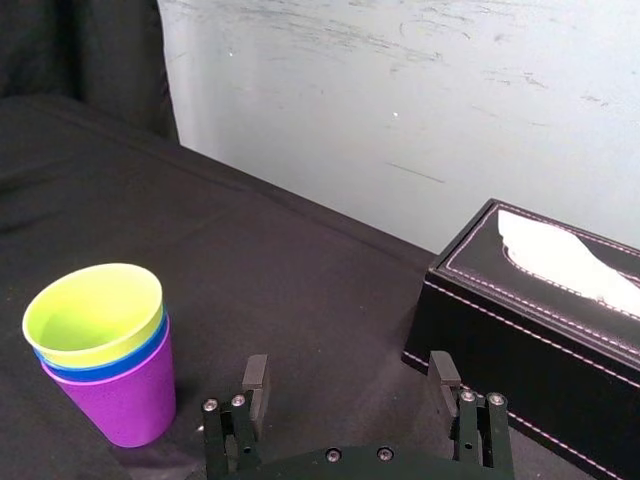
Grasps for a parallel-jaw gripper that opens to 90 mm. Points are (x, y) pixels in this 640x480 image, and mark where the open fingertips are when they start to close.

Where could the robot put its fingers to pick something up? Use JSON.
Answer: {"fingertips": [[18, 378], [185, 308]]}

